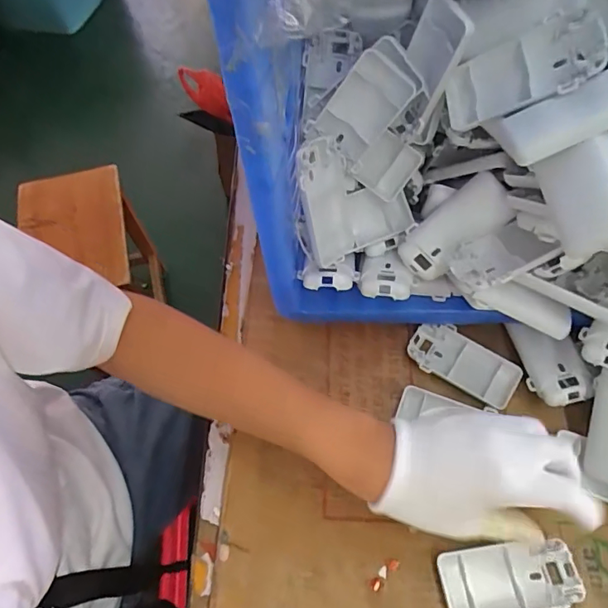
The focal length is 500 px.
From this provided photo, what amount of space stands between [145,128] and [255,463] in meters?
1.469

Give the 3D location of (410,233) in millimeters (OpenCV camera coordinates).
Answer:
(87, -58, 408)

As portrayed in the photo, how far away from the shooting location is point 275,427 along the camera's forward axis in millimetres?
369

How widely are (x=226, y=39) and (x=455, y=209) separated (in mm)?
226

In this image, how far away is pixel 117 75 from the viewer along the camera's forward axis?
5.700 feet

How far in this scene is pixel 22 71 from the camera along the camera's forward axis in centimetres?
179.5

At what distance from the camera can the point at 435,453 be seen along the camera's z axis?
0.329 metres

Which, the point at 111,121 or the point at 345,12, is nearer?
the point at 345,12

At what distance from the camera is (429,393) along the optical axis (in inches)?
17.09

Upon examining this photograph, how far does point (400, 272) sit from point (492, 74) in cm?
15.9

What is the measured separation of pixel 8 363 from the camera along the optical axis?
346 millimetres

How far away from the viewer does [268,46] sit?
0.258m

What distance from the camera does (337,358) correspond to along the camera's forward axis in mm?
469

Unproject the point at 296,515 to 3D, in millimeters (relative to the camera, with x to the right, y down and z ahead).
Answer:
(-6, 169, 401)

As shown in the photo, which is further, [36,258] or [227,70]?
[36,258]

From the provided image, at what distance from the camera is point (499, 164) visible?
370 millimetres

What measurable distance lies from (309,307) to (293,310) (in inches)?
0.56

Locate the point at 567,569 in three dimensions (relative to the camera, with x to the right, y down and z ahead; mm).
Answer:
(192, 193, 364)

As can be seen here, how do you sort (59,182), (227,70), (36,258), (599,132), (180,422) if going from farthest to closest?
(59,182), (180,422), (36,258), (599,132), (227,70)

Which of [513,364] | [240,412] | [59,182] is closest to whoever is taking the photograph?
[240,412]

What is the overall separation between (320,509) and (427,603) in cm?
10.1

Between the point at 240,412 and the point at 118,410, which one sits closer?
the point at 240,412

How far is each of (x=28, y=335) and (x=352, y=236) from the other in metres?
0.252
